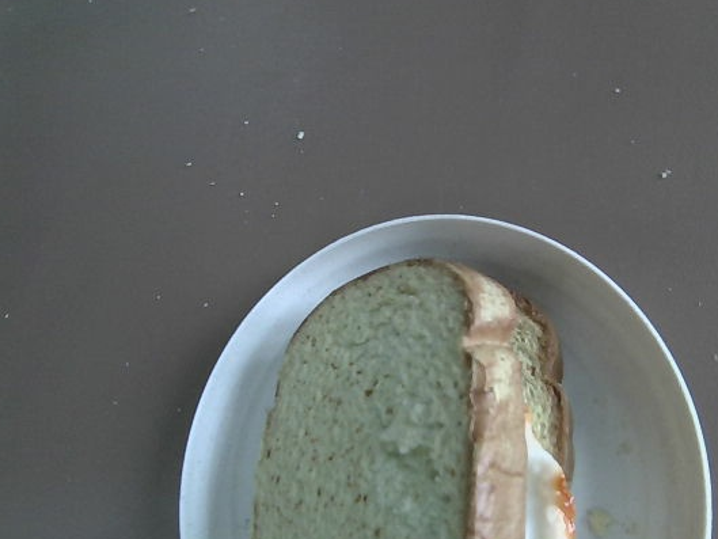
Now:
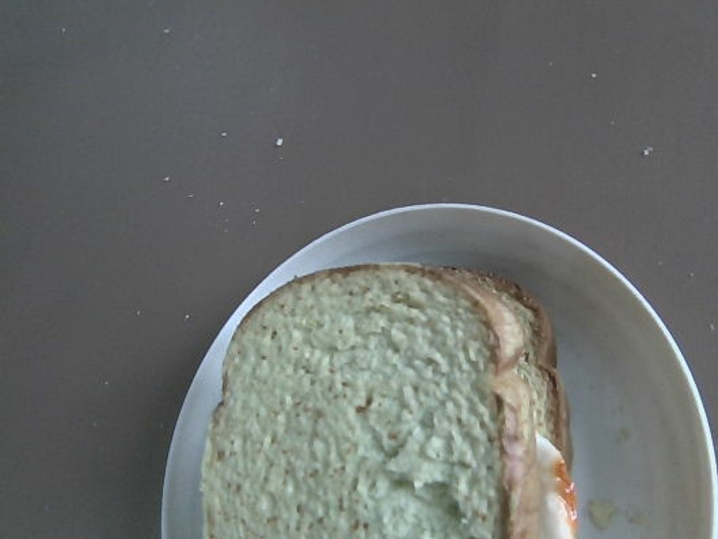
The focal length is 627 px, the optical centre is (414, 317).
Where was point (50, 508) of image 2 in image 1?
[72, 481]
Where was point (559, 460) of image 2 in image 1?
[560, 475]
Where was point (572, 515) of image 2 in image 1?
[570, 527]
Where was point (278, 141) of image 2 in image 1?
[300, 134]
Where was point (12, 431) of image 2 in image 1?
[36, 403]
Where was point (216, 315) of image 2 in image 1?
[234, 305]
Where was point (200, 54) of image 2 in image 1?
[225, 37]
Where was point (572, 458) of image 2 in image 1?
[572, 470]
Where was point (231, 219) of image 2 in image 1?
[251, 210]
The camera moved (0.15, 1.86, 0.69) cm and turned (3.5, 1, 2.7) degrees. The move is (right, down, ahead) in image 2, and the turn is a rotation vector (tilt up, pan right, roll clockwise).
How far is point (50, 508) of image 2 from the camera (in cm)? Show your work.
In image 1: (72, 481)
Lens distortion: small
Without the rotation = (72, 481) rotated by (-3.5, -1, -2.7) degrees = (60, 541)
Parallax in y = 541 - 508 = 33 px
Pixels from centre = 541 - 317 = 224 px
Depth = (focal length * move down - pixels from centre * move ahead) / parallax = (627 * 1.86 - 224 * 0.69) / 33 = (1166.22 - 154.56) / 33 = 1011.66 / 33 = 30.7 cm
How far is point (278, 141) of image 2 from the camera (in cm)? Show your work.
In image 1: (300, 134)
Lens distortion: small
Without the rotation = (300, 134) rotated by (-3.5, -1, -2.7) degrees = (283, 180)
Parallax in y = 180 - 141 = 39 px
Pixels from centre = 180 - 317 = -137 px
Depth = (focal length * move down - pixels from centre * move ahead) / parallax = (627 * 1.86 - (-137) * 0.69) / 39 = (1166.22 - (-94.53)) / 39 = 1260.75 / 39 = 32.3 cm
